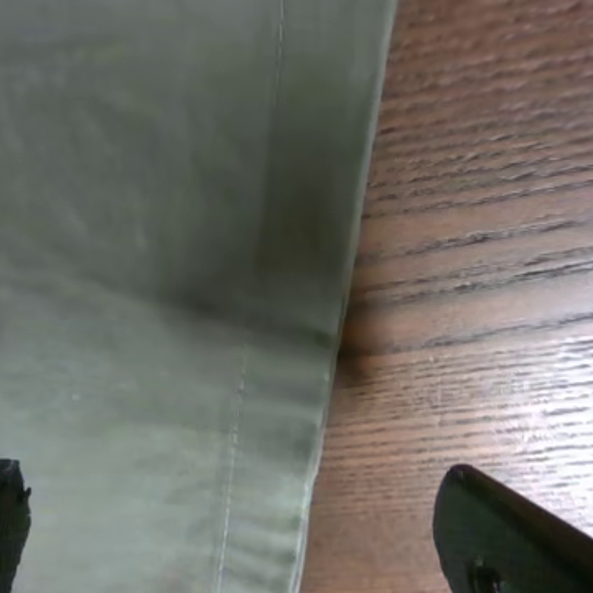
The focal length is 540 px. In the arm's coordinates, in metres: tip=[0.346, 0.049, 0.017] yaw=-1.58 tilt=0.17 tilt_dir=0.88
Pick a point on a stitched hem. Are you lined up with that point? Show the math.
Stitched hem: at (252, 330)
Going straight down, the gripper lands at: (248, 403)
Gap right in the picture ≈ 0.001 m
Gap up in the picture ≈ 0.018 m
Picture right, in the arm's axes = (cos(yaw), sin(yaw)) = (cos(-1.58), sin(-1.58)) = (-0.009, -1.000)
Picture up, in the arm's axes = (-sin(yaw), cos(yaw)) = (1.000, -0.009)
Move = gap right × picture right + gap up × picture up = 0.001 × (-0.009, -1.000) + 0.018 × (1.000, -0.009) = (0.018, -0.001) m
Target = tip + move = (0.346, 0.049) + (0.018, -0.001) = (0.364, 0.048) m
Length of the move = √(0.018² + (-0.001)²) = 0.018 m
Lined up (within 0.02 m)? 0.018 < 0.02, so yes
